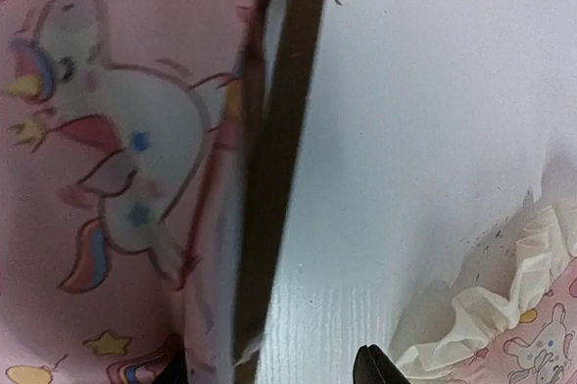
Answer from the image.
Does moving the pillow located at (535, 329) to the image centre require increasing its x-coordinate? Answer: no
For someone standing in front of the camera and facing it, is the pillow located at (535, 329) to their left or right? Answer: left
